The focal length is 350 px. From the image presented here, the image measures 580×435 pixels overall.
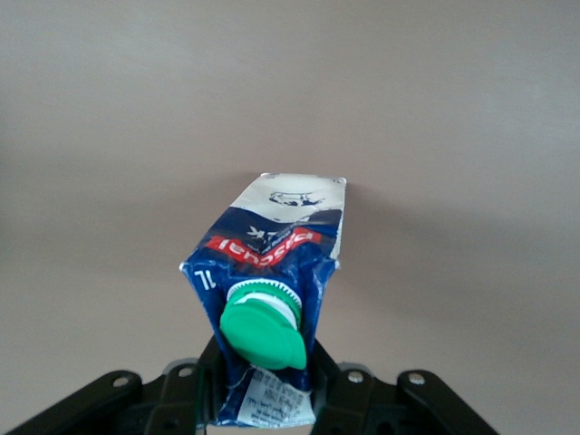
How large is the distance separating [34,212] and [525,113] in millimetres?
503

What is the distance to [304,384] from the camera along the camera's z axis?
0.402 feet

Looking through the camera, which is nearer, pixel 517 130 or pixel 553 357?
pixel 517 130

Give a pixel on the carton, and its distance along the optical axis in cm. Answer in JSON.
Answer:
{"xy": [273, 255], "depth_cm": 14.0}

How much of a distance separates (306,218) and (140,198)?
9.61 inches

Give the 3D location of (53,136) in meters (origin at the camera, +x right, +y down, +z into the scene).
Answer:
(-0.240, -0.083, 0.348)

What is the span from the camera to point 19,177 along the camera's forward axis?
0.361 meters

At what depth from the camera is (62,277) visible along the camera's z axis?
38.8 centimetres

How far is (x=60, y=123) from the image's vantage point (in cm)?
34.5

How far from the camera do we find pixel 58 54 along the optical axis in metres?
0.328

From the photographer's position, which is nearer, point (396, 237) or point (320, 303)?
point (320, 303)

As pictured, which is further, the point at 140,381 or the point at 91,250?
the point at 91,250

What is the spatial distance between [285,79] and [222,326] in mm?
264

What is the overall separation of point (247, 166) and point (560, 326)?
37.8cm

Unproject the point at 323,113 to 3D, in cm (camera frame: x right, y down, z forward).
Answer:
(3.0, -10.0, 33.2)

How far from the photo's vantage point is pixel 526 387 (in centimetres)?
39.9

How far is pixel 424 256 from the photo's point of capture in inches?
14.35

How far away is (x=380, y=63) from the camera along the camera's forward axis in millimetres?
319
